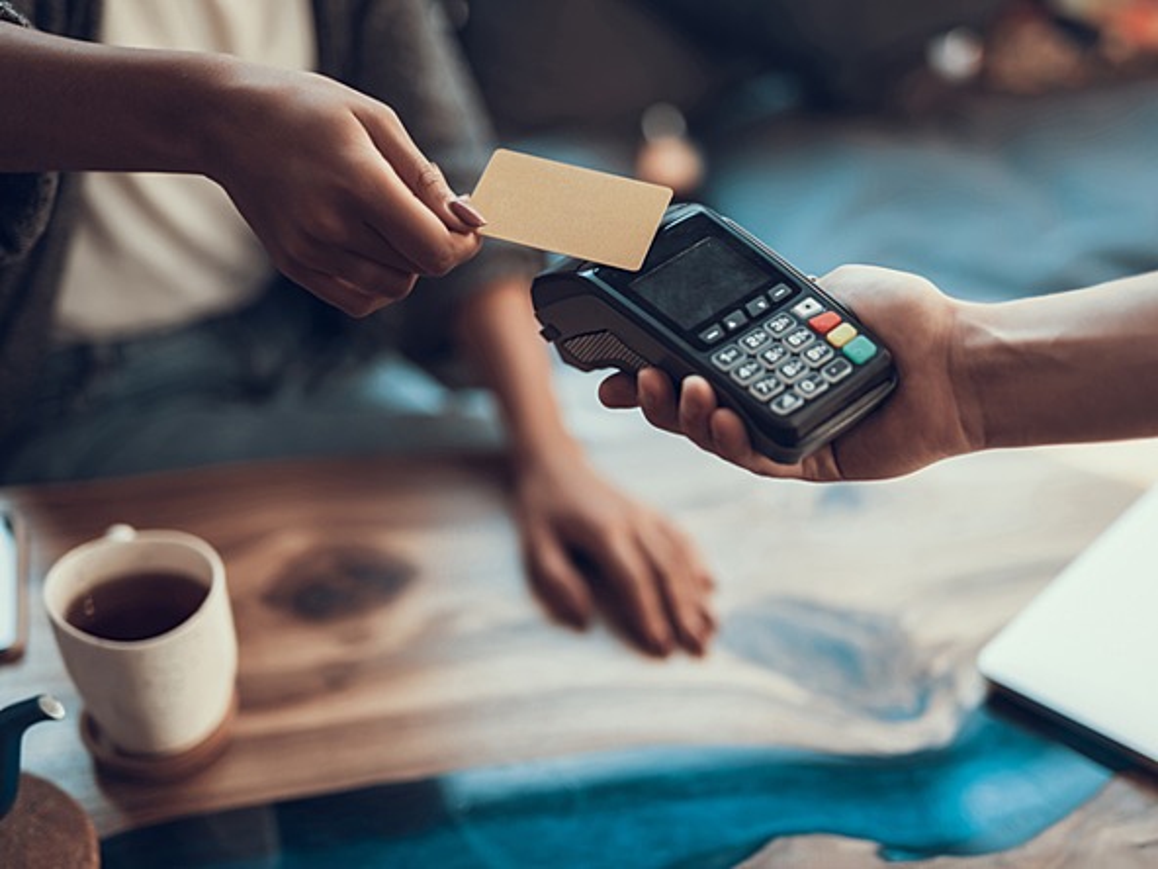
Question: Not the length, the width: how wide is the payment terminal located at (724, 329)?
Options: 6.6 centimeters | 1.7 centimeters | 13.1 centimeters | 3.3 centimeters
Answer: 6.6 centimeters

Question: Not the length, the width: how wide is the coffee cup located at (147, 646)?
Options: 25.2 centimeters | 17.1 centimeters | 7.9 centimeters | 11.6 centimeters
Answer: 7.9 centimeters

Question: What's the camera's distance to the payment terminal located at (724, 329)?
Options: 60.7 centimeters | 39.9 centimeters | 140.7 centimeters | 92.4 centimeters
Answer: 92.4 centimeters

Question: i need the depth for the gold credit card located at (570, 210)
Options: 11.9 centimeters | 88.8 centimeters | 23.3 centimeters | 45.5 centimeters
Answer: 88.8 centimeters

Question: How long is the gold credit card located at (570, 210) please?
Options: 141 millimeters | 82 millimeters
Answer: 82 millimeters

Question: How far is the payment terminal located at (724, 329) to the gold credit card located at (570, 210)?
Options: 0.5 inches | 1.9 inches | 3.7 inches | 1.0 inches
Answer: 3.7 inches

